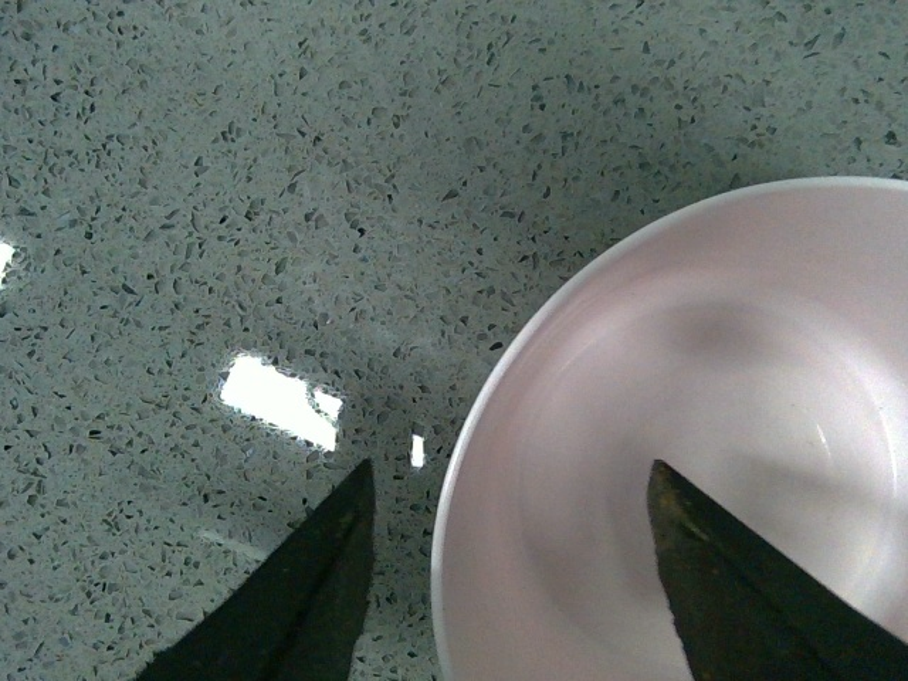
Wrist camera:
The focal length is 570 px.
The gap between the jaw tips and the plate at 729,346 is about 5.9 cm.
